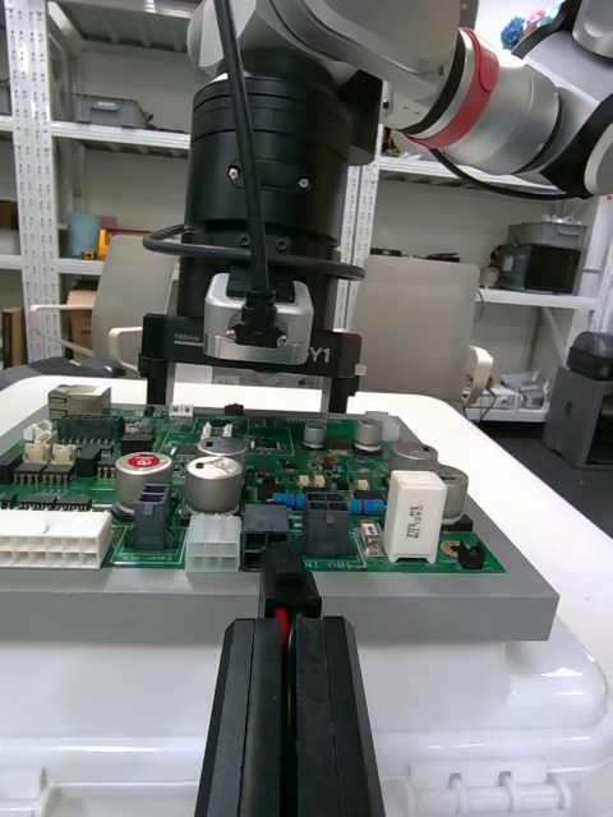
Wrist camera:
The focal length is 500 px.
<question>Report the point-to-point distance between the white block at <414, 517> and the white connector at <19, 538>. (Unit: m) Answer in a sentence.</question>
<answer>The estimated distance from the white connector at <19, 538> to the white block at <414, 517> is 0.108 m.</answer>
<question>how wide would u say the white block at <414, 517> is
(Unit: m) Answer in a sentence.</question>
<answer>From the image, the width of the white block at <414, 517> is estimated at 0.016 m.</answer>
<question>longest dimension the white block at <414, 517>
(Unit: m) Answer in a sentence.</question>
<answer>In the real world, the longest dimension of the white block at <414, 517> is about 0.025 m.</answer>
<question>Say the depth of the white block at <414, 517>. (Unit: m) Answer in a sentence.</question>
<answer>In camera coordinates, the white block at <414, 517> has a depth of 0.144 m.</answer>
